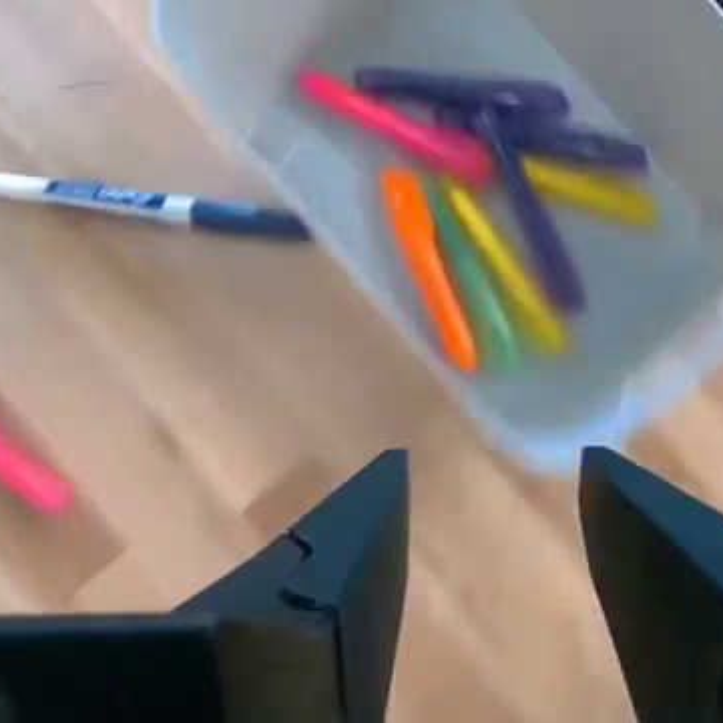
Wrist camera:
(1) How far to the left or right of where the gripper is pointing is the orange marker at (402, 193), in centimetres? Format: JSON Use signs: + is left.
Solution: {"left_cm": 2.6}
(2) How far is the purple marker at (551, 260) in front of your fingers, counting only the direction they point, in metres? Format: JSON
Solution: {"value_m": 0.160}
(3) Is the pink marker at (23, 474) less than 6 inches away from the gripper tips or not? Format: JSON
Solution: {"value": false}
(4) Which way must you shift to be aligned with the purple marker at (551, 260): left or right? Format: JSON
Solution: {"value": "right"}
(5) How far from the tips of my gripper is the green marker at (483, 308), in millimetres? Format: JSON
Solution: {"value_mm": 156}
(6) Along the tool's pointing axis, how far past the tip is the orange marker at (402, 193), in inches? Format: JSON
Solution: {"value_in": 6.7}
